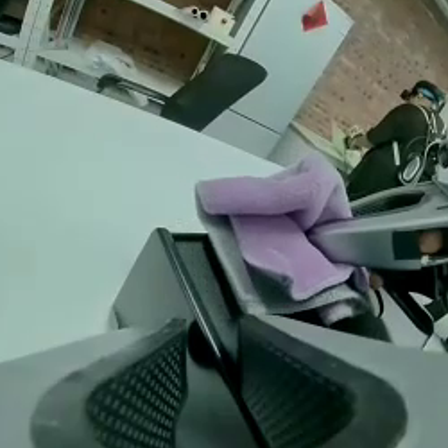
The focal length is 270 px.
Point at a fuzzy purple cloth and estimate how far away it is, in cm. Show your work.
Location: (273, 210)
Endpoints: (268, 178), (297, 300)
Size in the image = sqrt((297 - 268)^2 + (300 - 178)^2) = 125 px
Actual size: about 7.5 cm
Depth = focal length * actual size / size in the image = 270 * 7.5 / 125 = 16.2 cm
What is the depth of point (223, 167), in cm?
49.5
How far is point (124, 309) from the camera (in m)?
0.166
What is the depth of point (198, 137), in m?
0.557
